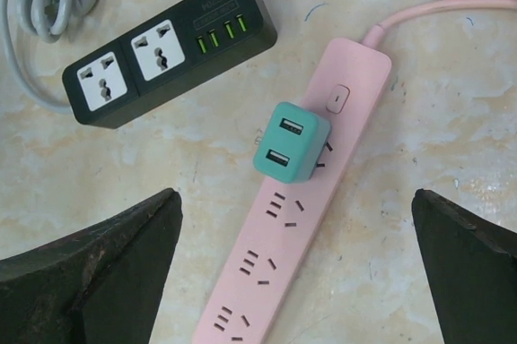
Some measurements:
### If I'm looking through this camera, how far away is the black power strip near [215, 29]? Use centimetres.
26.3 cm

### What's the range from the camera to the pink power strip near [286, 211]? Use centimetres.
24.8 cm

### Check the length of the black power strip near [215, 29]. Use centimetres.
16.0 cm

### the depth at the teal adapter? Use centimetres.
20.5 cm

